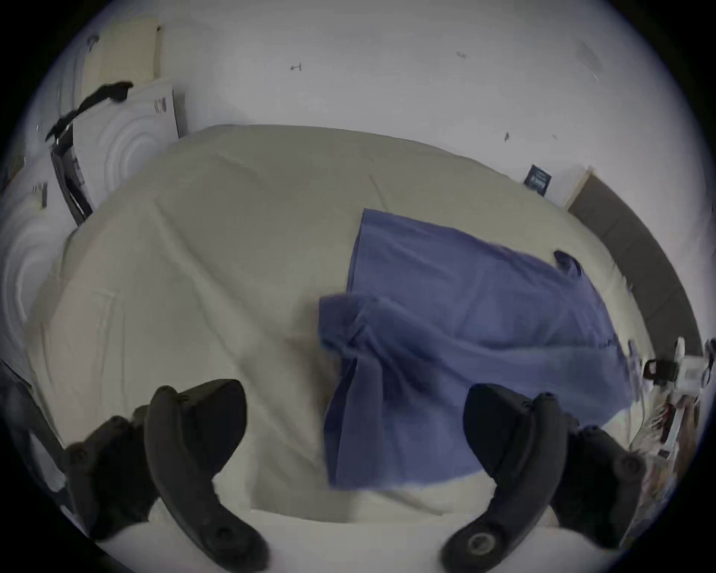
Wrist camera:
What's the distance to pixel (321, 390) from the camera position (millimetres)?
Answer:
The estimated depth of pixel (321, 390) from the camera is 170 mm.
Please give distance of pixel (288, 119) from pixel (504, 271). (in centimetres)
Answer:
The distance of pixel (288, 119) from pixel (504, 271) is about 101.0 cm.
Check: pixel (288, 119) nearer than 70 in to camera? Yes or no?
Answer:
yes
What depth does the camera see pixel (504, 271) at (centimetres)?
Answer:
The range from the camera to pixel (504, 271) is 29.5 cm.
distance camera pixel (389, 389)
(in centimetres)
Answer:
The depth of pixel (389, 389) is 17.3 cm.
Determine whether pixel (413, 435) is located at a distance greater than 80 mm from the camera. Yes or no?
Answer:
yes
